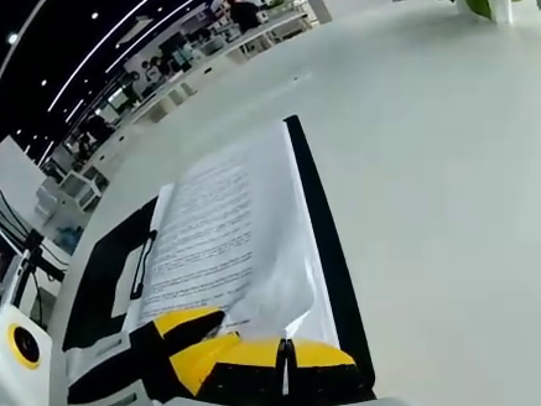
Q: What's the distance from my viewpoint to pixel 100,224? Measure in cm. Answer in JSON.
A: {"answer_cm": 54.3}
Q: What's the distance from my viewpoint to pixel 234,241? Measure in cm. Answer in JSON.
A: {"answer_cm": 21.3}
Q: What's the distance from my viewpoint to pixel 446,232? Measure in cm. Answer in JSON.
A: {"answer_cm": 13.2}
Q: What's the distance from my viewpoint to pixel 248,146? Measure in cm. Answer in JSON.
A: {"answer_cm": 32.6}
